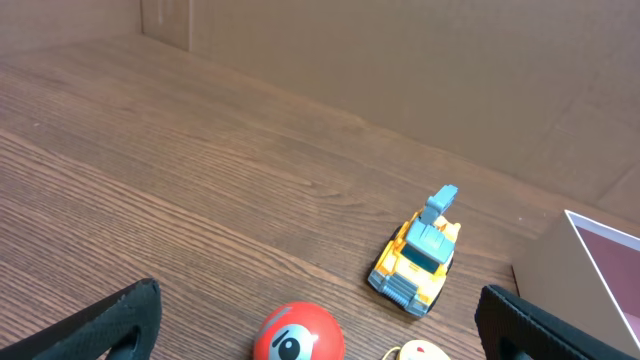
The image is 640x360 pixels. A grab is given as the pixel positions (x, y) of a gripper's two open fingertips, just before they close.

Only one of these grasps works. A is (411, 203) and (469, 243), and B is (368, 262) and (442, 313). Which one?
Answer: A

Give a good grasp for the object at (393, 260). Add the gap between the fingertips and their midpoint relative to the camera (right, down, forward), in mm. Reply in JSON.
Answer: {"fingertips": [[402, 221], [459, 254]], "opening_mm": 59, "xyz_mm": [101, 52, 303]}

